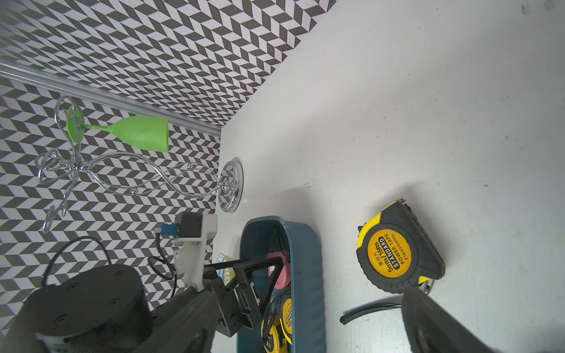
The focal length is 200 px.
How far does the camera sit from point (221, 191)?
0.61 meters

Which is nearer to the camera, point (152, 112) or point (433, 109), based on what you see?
point (433, 109)

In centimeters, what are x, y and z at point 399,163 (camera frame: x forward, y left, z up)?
(22.1, -12.0, 2.0)

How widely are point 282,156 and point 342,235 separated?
0.19 metres

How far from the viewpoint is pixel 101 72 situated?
1.636 ft

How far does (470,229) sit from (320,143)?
206 millimetres

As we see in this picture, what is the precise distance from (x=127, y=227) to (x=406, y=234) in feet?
2.38

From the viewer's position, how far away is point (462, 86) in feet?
0.61

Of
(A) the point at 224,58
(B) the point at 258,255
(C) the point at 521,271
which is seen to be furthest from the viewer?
(A) the point at 224,58

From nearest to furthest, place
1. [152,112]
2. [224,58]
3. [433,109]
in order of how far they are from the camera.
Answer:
[433,109]
[224,58]
[152,112]

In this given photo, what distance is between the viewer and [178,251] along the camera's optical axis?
0.26 m

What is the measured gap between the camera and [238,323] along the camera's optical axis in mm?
240

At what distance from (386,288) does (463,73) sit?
0.660 feet

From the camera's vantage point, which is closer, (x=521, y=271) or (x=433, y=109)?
(x=521, y=271)

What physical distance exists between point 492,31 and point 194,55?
1.660 ft

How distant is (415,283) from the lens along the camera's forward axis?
6.67 inches

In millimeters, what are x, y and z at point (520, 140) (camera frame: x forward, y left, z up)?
(153, -177, 31)

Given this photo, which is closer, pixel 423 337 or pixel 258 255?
pixel 423 337

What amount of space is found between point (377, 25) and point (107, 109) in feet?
2.34

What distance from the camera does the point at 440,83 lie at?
0.20 metres

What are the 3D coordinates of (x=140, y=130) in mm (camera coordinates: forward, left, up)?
(452, 348, 111)

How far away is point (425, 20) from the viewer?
21.8 cm

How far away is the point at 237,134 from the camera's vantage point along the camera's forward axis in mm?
608
